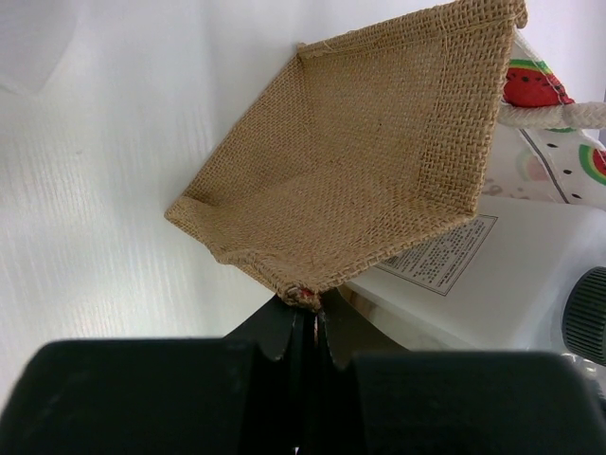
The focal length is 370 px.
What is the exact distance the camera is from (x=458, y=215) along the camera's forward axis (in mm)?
121

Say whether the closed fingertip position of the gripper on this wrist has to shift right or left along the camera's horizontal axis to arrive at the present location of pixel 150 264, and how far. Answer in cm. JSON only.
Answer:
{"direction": "left", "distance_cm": 9.5}

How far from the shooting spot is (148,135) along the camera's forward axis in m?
0.204

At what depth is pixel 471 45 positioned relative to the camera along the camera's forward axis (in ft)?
0.377

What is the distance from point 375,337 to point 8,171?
0.195m

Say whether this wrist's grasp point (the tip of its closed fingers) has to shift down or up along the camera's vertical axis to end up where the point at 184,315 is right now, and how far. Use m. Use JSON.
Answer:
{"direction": "down", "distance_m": 0.036}

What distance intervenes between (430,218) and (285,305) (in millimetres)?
57

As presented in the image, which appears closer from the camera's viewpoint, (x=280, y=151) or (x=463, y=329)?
(x=463, y=329)

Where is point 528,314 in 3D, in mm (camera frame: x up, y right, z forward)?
(-34, 88, 146)

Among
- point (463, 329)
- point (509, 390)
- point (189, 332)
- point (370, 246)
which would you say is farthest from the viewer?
point (189, 332)

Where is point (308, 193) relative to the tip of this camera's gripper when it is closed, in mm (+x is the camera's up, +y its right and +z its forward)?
(35, -1, 19)

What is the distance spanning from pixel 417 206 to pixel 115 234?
166 mm

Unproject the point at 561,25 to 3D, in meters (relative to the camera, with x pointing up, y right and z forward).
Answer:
(0.195, 0.244, 0.352)

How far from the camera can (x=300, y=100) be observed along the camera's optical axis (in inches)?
8.78

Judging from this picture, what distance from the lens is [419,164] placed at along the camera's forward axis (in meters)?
0.135

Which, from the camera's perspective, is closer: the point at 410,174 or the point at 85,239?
the point at 410,174

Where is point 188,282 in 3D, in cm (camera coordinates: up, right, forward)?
(-3.4, -7.5, 23.2)

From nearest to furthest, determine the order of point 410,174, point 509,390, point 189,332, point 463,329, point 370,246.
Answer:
point 509,390 → point 370,246 → point 410,174 → point 463,329 → point 189,332

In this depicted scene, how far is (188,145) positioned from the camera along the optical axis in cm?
21.6

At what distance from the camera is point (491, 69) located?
0.110m

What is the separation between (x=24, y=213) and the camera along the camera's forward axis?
18.5 centimetres

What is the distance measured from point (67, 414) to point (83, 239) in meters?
0.198

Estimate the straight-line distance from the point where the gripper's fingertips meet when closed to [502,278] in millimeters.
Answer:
85

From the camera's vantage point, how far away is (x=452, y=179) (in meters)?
0.124

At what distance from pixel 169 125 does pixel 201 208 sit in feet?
0.164

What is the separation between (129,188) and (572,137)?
8.46 inches

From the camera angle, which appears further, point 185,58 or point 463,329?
point 185,58
